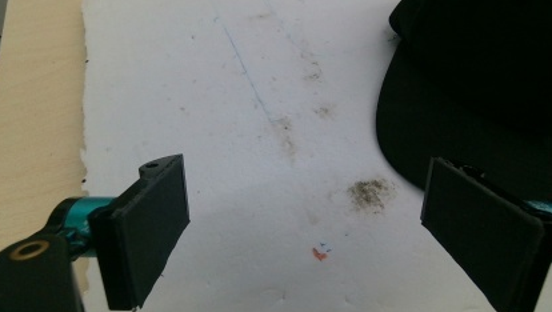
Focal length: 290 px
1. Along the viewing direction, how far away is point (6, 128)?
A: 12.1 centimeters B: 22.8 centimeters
B
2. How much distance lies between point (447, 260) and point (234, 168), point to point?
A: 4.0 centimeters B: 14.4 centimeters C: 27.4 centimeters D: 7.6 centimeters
B
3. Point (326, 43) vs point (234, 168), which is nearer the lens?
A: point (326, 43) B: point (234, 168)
B
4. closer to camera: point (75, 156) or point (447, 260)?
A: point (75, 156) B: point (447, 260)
B
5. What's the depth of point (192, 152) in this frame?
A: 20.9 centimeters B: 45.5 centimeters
A
